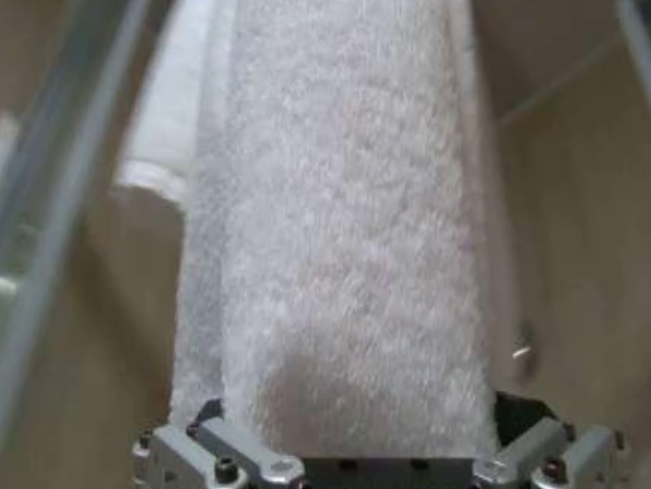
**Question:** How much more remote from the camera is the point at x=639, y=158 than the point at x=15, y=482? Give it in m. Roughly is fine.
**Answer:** Taking the point at x=15, y=482 as the reference, the point at x=639, y=158 is farther away by 0.24 metres.

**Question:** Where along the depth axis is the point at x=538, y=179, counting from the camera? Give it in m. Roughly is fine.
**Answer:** The z-distance from the camera to the point at x=538, y=179 is 1.06 metres.

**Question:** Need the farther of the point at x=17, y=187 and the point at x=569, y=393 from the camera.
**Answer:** Between the point at x=17, y=187 and the point at x=569, y=393, the object deeper in the scene is the point at x=569, y=393.

